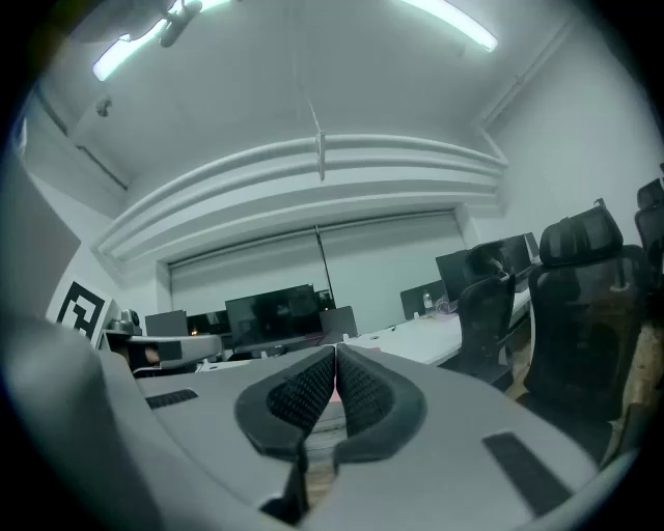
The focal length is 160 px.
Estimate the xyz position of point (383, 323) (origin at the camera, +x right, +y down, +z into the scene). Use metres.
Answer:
(0.474, 0.526, 1.439)

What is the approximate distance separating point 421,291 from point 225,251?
1933mm

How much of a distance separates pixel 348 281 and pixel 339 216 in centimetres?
64.0

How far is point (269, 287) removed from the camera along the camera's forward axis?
1450 millimetres

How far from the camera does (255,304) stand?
3.229ft

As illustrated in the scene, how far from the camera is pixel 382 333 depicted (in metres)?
1.11

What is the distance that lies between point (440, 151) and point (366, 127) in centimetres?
84.7

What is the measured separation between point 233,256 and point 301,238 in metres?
0.74

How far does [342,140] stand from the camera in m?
0.89

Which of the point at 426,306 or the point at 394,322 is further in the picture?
the point at 394,322

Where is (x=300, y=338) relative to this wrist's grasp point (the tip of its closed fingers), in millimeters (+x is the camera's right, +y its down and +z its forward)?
(-215, 410, 871)

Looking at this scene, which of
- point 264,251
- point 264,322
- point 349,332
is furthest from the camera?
point 264,251

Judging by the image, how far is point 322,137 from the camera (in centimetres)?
80.8

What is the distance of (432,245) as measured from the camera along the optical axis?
5.423ft

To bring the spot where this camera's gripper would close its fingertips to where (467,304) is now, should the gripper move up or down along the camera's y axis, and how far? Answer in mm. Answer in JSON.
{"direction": "down", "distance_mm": 96}

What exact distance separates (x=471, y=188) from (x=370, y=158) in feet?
5.42

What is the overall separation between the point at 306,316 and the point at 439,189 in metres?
2.01

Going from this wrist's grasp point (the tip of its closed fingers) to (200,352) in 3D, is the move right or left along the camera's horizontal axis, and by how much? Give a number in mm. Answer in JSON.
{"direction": "left", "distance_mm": 136}

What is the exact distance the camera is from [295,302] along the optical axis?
3.316ft

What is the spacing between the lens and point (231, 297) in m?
1.41

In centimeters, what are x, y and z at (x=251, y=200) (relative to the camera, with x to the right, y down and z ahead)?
(-73.7, -60.8, 125.3)

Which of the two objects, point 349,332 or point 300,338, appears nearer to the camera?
point 300,338

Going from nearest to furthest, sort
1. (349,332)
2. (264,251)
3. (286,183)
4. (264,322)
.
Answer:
1. (264,322)
2. (349,332)
3. (286,183)
4. (264,251)

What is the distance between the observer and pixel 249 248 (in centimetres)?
151.4

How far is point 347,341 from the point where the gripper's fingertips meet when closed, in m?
1.11

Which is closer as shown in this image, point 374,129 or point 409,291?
point 409,291

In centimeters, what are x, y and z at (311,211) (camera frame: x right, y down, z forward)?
(-20.7, -53.2, 140.1)
